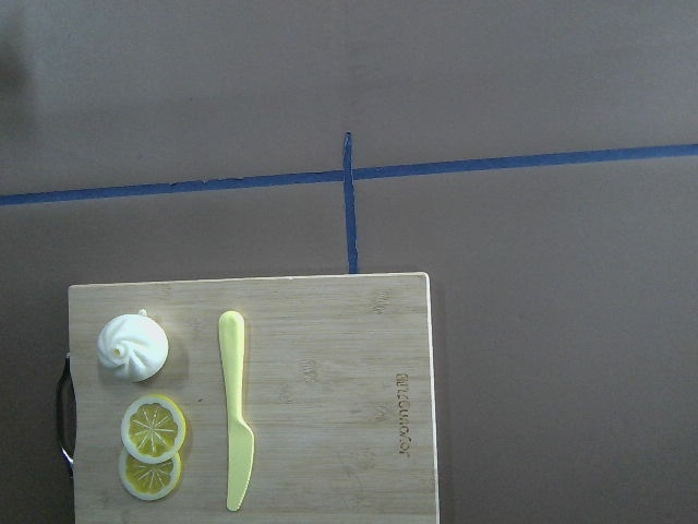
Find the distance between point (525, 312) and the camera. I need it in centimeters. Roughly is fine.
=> 44 cm
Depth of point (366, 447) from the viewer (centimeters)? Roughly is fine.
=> 43 cm
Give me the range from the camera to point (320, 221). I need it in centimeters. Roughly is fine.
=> 46 cm
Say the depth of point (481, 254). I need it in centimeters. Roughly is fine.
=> 44 cm
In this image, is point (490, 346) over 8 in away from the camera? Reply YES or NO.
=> YES
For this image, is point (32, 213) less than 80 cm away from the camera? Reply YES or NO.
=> YES
